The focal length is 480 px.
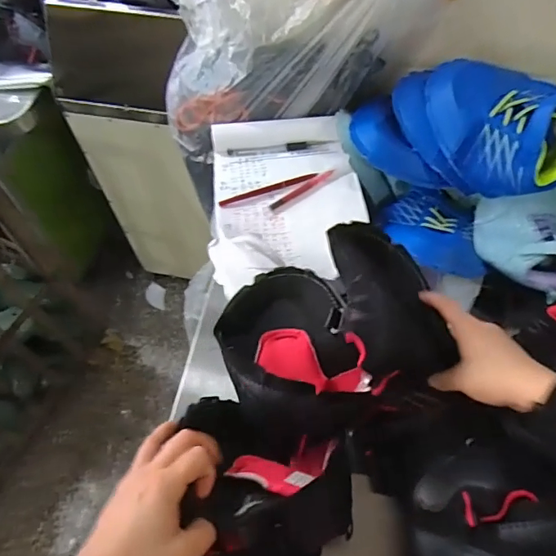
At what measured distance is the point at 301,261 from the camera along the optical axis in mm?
592

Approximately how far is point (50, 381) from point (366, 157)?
1.01m

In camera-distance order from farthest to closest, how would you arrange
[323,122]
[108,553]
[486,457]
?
[323,122] → [486,457] → [108,553]

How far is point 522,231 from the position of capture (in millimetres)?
621

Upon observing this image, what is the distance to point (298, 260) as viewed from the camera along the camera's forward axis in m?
0.59

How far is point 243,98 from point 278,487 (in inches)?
20.11

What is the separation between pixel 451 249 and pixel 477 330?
189 millimetres

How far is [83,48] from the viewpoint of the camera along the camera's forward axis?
92.9 centimetres

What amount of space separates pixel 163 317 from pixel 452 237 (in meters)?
1.15

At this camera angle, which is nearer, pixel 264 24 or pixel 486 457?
pixel 486 457

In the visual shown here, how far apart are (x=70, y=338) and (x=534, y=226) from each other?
39.56 inches

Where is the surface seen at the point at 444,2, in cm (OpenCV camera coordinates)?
(21.3, -35.3, 61.7)

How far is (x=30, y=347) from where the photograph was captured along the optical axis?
1099mm

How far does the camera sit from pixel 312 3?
578 mm

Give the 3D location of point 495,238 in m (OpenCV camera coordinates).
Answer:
(0.282, -0.051, 0.624)

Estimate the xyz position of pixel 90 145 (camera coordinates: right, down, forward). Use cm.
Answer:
(-42.5, -30.1, 109.1)

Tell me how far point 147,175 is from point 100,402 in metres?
0.69

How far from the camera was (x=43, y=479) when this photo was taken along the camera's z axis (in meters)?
1.31

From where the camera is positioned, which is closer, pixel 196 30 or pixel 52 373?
pixel 196 30

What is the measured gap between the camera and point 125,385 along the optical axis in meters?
1.46

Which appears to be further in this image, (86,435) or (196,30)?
(86,435)

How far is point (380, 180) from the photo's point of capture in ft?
2.28

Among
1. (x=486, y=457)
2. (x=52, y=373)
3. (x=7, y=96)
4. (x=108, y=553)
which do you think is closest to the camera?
(x=108, y=553)
